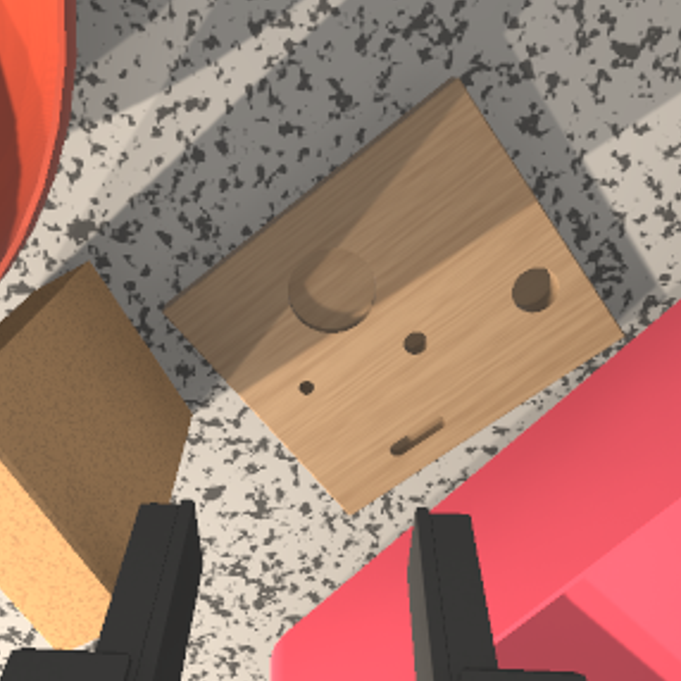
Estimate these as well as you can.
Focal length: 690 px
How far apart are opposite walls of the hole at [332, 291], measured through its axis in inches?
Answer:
0.9
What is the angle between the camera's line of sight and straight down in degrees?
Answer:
22
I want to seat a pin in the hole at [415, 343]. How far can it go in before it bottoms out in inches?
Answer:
0.2
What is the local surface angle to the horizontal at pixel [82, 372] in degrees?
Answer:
90
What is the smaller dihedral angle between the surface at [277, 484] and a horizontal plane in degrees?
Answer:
0
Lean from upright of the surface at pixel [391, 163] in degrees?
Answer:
90
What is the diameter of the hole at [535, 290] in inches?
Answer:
0.5
